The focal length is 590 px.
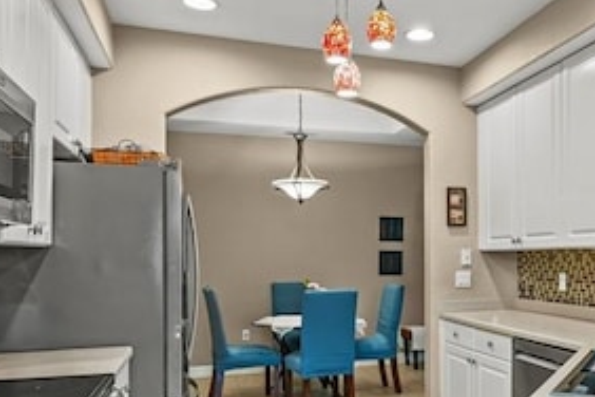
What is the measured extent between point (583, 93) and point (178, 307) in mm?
2406

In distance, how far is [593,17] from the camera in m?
2.90

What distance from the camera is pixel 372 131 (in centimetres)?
696

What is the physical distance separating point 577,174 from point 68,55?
271cm

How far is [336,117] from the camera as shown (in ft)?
21.6

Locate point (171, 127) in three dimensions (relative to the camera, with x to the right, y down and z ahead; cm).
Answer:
(-131, -72, 690)

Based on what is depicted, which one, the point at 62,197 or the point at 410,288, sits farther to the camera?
the point at 410,288

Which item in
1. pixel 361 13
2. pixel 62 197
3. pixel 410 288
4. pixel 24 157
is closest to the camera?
pixel 24 157

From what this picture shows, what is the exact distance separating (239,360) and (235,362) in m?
0.04

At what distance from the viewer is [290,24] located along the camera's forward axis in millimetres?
3715

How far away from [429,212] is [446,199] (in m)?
0.16

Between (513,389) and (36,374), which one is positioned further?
(513,389)

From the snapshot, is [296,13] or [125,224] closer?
[125,224]

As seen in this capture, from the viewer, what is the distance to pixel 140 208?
2772mm

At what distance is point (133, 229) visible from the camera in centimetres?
276

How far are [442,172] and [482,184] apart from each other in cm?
31

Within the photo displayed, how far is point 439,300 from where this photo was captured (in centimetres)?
415

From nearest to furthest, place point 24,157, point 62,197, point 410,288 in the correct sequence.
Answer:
point 24,157, point 62,197, point 410,288

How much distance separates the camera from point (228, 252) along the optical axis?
22.3 ft

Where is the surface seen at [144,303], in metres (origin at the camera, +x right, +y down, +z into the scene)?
(-0.66, 0.48, 2.72)

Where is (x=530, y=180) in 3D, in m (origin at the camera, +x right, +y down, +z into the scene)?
(1.48, -0.11, 3.61)

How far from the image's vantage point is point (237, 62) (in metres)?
3.99

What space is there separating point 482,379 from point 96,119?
2780 millimetres
